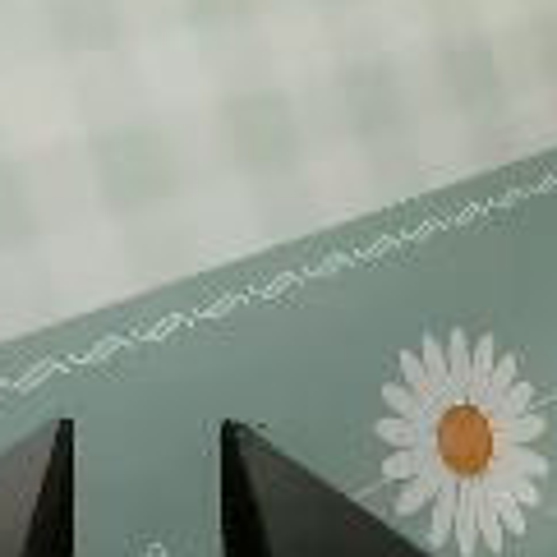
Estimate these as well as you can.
The distance between the camera and the spot at pixel (476,402) comes out to 61.7 centimetres.
The distance between the camera and the spot at pixel (117,186) comes out to 51.4 centimetres.
The distance between the camera and the spot at pixel (246,356) comes out to 54.0 centimetres.
The distance between the camera and the spot at pixel (80,71) comes out to 51.2 centimetres.
The distance between the camera and the spot at pixel (186,545) comes out to 50.6 centimetres.
The distance between the camera and the spot at pixel (260,393) comes out to 54.1 centimetres.
The scene depth at the spot at pixel (425,131) is 62.5 centimetres.
The straight-line distance between the spot at pixel (476,402) and the spot at pixel (425,131) is 15.2 centimetres.
